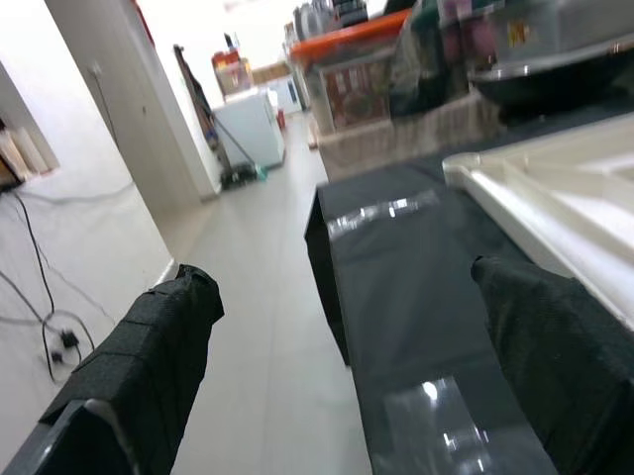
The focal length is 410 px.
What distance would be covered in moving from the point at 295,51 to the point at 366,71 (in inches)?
8.65

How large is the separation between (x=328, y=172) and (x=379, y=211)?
703 mm

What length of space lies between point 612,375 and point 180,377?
75 mm

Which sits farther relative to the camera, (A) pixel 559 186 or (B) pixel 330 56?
(B) pixel 330 56

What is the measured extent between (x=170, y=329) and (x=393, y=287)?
1.214 ft

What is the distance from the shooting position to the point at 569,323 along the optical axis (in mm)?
70

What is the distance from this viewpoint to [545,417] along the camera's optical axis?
76 millimetres

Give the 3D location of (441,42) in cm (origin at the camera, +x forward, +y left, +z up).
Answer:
(123.0, -36.1, 59.9)

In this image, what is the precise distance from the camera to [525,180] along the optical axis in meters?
0.50

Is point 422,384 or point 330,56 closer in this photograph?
point 422,384

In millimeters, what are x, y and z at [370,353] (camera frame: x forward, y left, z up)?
(353, -42, -102)

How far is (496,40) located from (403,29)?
266 millimetres

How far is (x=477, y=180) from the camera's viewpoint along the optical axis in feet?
1.83

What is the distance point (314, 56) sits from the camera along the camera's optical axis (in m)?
1.21

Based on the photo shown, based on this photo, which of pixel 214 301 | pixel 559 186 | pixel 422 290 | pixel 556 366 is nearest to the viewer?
pixel 556 366

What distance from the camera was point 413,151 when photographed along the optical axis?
1284 mm

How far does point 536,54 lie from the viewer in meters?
0.92

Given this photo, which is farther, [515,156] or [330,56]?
[330,56]

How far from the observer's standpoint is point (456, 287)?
15.83 inches

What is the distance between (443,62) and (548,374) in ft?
4.42

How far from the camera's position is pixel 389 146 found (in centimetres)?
127.5

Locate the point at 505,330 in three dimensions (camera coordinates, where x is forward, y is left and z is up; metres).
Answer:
(0.089, -0.040, -0.020)

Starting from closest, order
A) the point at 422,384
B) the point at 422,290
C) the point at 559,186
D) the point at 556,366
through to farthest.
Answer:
1. the point at 556,366
2. the point at 422,384
3. the point at 422,290
4. the point at 559,186
